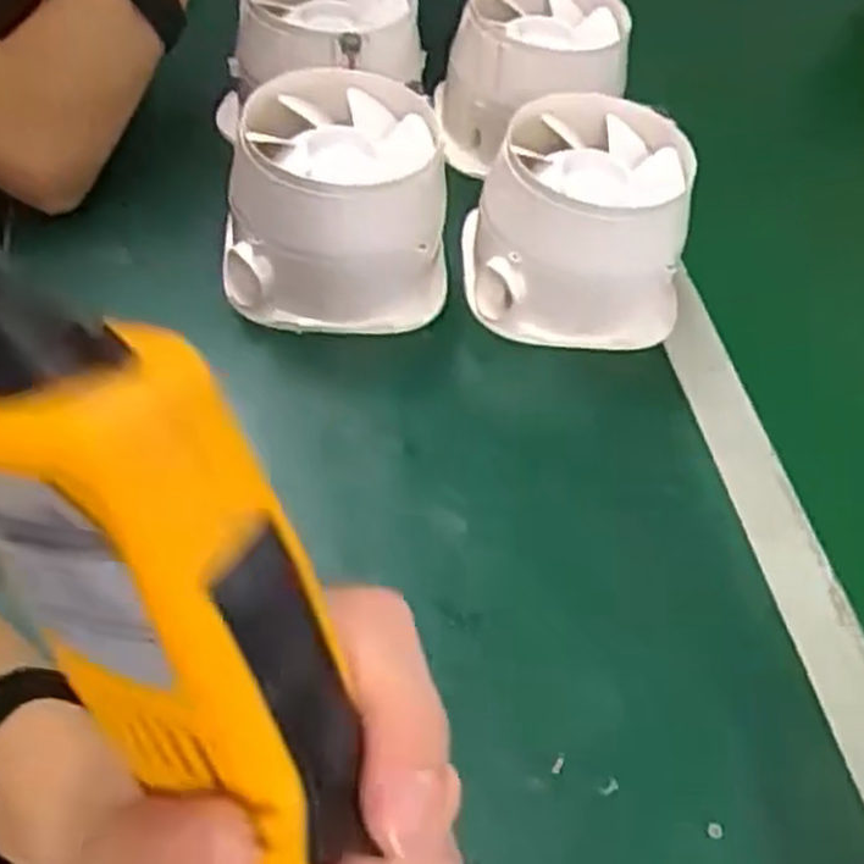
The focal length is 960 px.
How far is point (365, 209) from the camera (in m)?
0.541
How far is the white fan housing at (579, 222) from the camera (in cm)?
60.1
